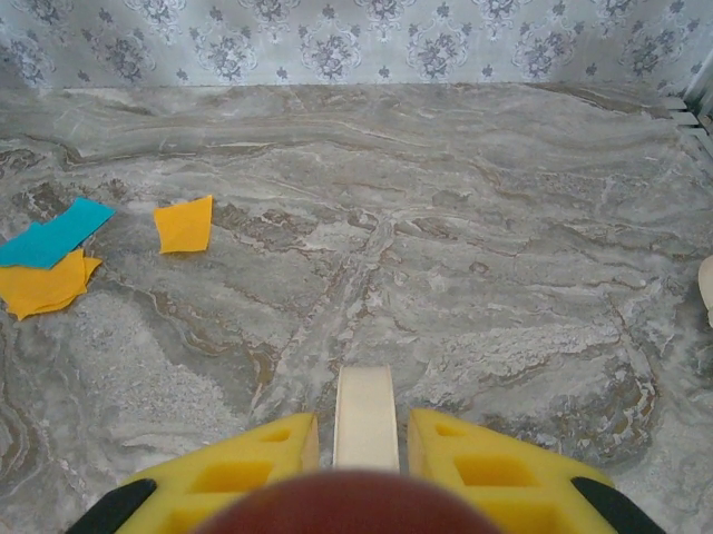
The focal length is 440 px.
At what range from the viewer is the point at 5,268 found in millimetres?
351

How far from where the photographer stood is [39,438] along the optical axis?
271 millimetres

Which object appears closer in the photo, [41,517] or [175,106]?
[41,517]

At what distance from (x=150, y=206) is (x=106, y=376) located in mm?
163

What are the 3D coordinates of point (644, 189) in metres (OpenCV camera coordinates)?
(0.259, -0.070, 0.389)

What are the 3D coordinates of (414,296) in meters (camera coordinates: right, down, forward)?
(0.043, 0.022, 0.328)

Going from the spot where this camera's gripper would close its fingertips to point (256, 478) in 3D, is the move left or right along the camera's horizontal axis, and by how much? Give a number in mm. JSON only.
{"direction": "left", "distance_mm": 18}

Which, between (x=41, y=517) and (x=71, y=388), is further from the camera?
(x=71, y=388)

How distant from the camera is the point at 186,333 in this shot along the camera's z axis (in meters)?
0.313

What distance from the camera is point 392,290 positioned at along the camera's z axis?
13.03 inches

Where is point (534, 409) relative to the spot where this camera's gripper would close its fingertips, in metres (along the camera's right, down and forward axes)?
(0.111, 0.055, 0.181)

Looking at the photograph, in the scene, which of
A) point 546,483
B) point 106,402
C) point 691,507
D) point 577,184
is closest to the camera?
point 546,483

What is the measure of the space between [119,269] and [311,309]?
0.534ft

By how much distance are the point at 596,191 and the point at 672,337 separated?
147mm

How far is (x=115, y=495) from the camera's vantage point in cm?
6.1

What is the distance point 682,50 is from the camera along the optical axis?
46.7cm

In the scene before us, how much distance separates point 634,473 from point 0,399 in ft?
1.318

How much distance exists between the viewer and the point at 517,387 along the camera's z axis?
284mm

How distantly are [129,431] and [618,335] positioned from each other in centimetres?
33.4

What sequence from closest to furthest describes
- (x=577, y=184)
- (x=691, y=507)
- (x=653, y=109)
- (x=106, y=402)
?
(x=691, y=507) < (x=106, y=402) < (x=577, y=184) < (x=653, y=109)

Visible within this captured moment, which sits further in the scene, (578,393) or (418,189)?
(418,189)

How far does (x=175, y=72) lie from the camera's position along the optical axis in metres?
0.495

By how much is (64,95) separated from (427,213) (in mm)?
451

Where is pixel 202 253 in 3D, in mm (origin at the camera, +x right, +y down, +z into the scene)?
(-128, -12, 358)

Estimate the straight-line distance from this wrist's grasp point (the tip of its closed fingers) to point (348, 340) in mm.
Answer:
215

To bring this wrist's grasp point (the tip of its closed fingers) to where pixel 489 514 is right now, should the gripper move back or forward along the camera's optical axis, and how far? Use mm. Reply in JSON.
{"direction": "back", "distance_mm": 35}

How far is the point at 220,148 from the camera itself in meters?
0.438
